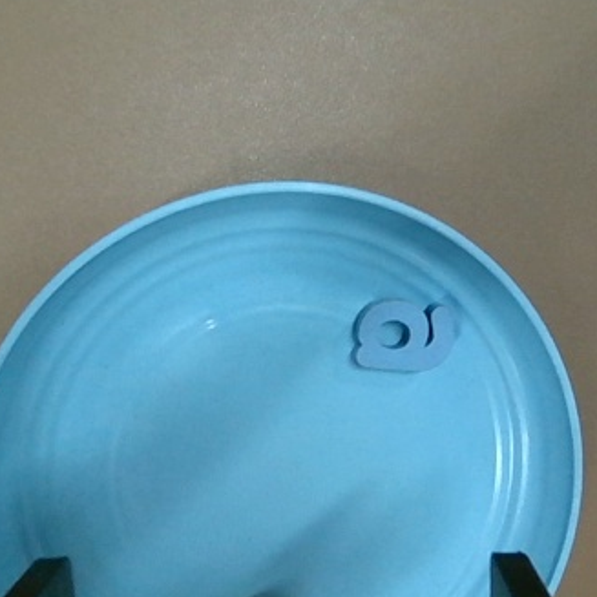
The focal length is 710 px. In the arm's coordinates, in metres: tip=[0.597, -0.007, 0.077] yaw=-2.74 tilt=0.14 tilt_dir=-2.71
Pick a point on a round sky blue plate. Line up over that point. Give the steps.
Round sky blue plate: pixel (183, 431)
Spot straight below the gripper: (264, 455)
Offset right in the picture ≈ -0.027 m
Offset up in the picture ≈ 0.009 m
Picture right, in the arm's axes = (cos(yaw), sin(yaw)) = (cos(-2.74), sin(-2.74)) = (-0.920, -0.391)
Picture up, in the arm's axes = (-sin(yaw), cos(yaw)) = (0.391, -0.920)
Move = offset right × picture right + offset up × picture up = -0.027 × (-0.920, -0.391) + 0.009 × (0.391, -0.920) = (0.028, 0.002) m
New position = tip + move = (0.597, -0.007) + (0.028, 0.002) = (0.625, -0.005) m
Distance to move = √(0.028² + 0.002²) = 0.028 m
Lined up already (within 0.02 m)? 0.028 ≥ 0.02, so no
